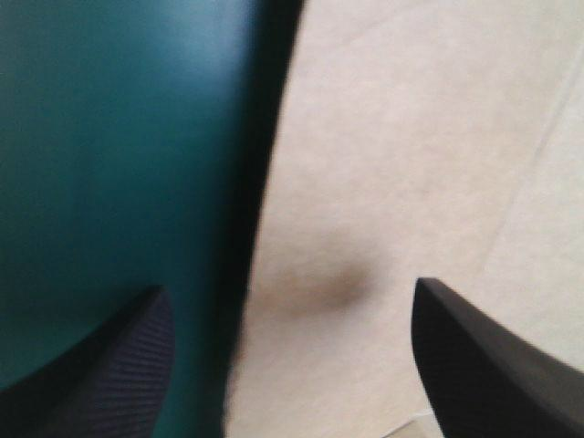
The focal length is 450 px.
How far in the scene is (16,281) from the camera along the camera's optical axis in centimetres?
11.1

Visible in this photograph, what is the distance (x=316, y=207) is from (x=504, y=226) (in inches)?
3.17

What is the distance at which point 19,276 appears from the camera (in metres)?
0.111

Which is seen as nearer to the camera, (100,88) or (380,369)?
(100,88)

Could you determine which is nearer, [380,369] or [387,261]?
[387,261]

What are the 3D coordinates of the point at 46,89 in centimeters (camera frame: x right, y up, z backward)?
(-5.1, 2.3, -9.6)

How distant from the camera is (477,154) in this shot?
0.139 meters

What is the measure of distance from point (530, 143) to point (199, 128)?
0.106 metres

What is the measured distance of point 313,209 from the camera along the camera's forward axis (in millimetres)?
120

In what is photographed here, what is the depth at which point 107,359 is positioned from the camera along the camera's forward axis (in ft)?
0.270

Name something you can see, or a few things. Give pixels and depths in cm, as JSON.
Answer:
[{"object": "board", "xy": [411, 164], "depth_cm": 12.9}]

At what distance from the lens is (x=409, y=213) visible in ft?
0.449

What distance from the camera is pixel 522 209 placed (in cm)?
16.0

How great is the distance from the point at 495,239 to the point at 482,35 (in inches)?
2.90

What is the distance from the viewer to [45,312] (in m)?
0.117

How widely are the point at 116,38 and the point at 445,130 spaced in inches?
3.49

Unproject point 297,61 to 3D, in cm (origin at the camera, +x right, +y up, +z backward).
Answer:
(0.2, 3.0, -10.0)

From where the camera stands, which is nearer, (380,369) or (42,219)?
(42,219)
